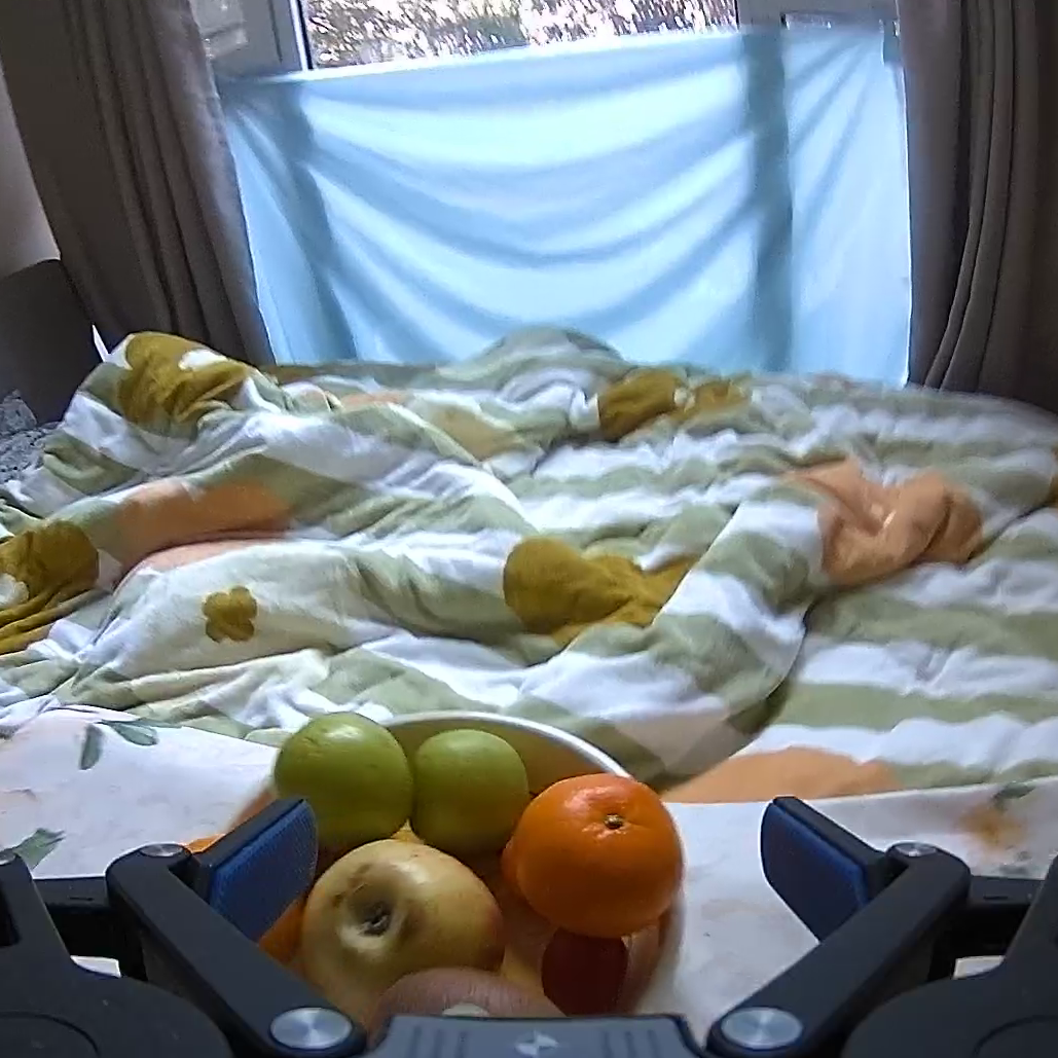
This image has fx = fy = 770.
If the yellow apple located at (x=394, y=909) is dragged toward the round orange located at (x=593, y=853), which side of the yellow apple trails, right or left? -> left
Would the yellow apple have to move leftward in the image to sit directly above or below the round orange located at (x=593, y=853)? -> no
